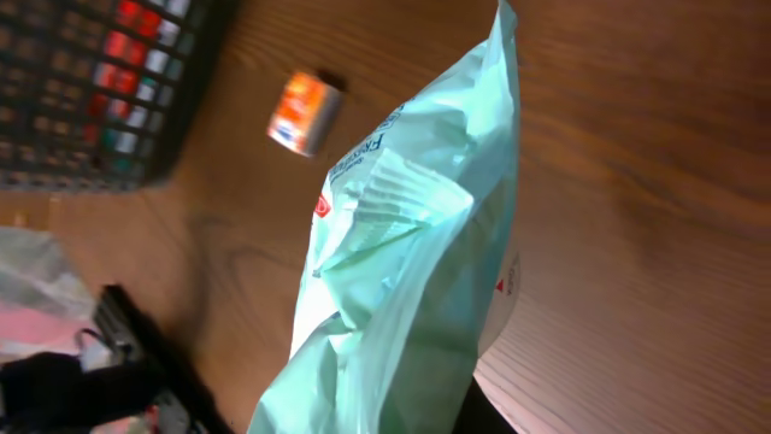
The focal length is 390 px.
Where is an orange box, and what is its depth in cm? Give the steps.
Location: (309, 103)
Endpoints: (288, 147), (319, 79)
Span in the image = √((319 - 288)² + (147 - 79)²) = 75 px
Actual span ≈ 7.3 cm
Depth = focal length · actual span / span in the image = 390 · 7.3 / 75 = 38.0 cm
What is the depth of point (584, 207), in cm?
26.5
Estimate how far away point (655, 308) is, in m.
0.237
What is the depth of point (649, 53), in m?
0.254
